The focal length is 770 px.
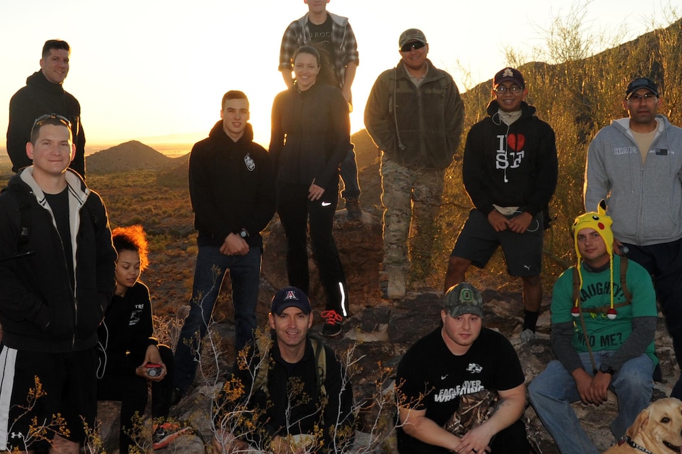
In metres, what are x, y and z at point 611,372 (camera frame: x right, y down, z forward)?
(1.67, 0.90, 4.79)

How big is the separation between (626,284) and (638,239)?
23.2 inches

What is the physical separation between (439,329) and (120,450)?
232 centimetres

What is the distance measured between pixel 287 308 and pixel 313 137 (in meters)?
2.28

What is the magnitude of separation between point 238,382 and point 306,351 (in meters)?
0.47

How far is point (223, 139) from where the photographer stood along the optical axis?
564 cm

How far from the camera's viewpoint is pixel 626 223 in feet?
17.4

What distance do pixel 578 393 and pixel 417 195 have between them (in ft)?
8.11

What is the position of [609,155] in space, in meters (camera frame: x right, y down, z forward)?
(1.89, -0.51, 5.38)

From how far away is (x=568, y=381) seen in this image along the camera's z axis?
493cm

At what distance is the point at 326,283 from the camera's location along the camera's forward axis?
249 inches

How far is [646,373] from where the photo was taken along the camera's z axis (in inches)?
186

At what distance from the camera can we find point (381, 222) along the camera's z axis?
8.20m

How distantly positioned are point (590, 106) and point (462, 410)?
6526 millimetres

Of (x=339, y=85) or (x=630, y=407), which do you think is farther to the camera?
(x=339, y=85)

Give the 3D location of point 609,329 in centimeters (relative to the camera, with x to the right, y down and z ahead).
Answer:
(168, 64, 484)

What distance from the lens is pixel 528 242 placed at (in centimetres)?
604

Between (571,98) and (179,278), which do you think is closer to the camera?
(571,98)

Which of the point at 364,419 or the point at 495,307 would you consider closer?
the point at 364,419

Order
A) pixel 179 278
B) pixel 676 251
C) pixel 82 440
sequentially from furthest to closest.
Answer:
1. pixel 179 278
2. pixel 676 251
3. pixel 82 440

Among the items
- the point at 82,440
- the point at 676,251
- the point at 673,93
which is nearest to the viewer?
the point at 82,440

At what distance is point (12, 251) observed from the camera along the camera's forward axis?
3782mm

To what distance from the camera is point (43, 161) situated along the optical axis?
12.5ft
